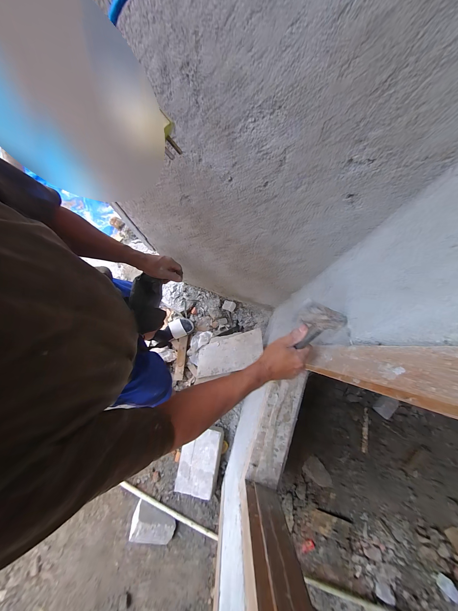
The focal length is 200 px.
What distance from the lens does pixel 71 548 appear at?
3.485 feet

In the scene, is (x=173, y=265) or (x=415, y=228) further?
(x=173, y=265)

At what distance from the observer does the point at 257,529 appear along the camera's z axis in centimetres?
47.9

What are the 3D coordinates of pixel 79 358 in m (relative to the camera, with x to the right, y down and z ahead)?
(-0.179, 0.063, 0.246)

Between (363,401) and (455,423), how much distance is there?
1.654 feet

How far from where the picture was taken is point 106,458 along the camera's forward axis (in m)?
0.23

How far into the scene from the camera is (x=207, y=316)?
1262mm

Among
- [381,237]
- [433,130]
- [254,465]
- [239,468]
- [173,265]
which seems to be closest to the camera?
[433,130]

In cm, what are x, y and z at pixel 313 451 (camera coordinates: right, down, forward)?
(44.4, 76.6, 106.9)

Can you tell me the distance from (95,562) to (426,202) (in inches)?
74.09

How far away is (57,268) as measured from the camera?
0.831ft

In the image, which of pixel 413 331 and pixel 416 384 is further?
pixel 413 331

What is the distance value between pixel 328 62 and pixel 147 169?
1.059 feet

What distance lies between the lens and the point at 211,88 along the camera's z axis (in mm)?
230

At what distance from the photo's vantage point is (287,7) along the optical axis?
16.0cm

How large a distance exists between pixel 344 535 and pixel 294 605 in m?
1.02

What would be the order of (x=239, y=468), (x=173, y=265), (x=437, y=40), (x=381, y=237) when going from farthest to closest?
(x=239, y=468), (x=173, y=265), (x=381, y=237), (x=437, y=40)

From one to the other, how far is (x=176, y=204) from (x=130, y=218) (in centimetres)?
22.9

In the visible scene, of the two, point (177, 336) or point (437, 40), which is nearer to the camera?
point (437, 40)

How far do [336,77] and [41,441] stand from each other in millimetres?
420

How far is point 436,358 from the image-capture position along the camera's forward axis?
0.18 m

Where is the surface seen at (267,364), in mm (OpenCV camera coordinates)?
(72, 111, 384)

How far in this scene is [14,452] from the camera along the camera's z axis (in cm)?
16.1
